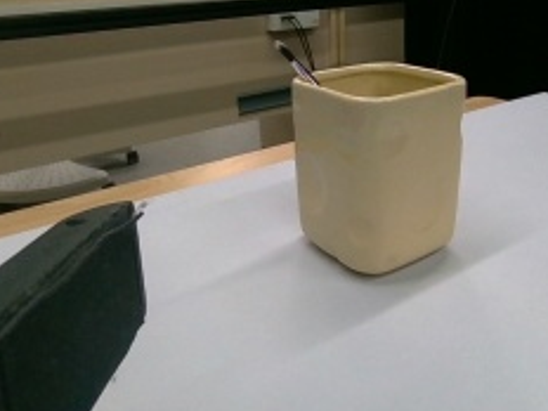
Estimate how far from the lens point (251,353) is. (in centimeters)
26cm
Estimate how far from the lens point (279,204) is. (in centimeters)
40cm
Estimate how far from the lens point (112,3) is. (in centimeters)
125cm
Estimate how far from the lens point (93,72) is. (in centimeters)
136cm
Estimate how far from the lens point (100,159) is. (in centimeters)
219cm
Estimate how far from the lens point (175,55) is. (in centimeters)
144cm
